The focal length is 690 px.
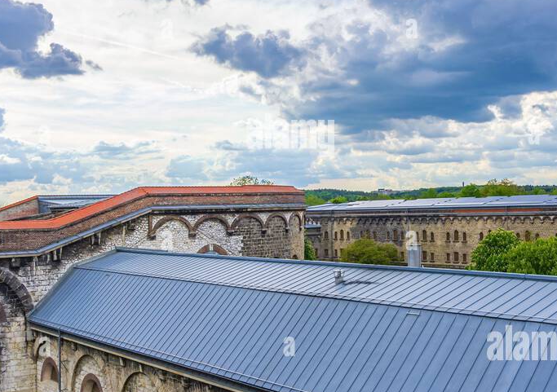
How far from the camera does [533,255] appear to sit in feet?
141

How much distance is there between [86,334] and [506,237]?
1455 inches

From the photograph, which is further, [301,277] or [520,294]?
[301,277]

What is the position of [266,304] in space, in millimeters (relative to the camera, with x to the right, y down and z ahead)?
(-328, 2929, 18845)

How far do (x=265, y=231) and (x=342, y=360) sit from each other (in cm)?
2124

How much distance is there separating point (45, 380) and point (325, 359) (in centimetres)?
1540

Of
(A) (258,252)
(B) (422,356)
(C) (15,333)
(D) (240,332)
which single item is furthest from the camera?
(A) (258,252)

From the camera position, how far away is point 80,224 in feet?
96.8

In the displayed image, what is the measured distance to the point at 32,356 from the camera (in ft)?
90.7

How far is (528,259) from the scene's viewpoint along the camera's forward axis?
43.2 m

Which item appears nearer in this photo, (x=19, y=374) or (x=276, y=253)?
(x=19, y=374)

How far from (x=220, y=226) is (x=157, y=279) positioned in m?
11.3

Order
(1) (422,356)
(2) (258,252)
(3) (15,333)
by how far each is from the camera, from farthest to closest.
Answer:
(2) (258,252) > (3) (15,333) > (1) (422,356)

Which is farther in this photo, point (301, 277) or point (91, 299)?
point (91, 299)

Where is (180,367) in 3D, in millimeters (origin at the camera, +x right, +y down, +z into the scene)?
(-2578, 4534, 18482)

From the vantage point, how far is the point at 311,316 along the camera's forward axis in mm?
17311

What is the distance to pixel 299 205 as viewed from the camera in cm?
3840

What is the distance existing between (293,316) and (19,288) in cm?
1455

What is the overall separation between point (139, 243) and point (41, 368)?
7.10 meters

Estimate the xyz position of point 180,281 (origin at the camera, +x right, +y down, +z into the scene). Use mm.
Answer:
(-3160, 2764, 22563)

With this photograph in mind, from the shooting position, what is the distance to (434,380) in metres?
13.4

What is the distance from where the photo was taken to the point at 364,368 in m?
14.8

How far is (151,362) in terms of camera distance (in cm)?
1958
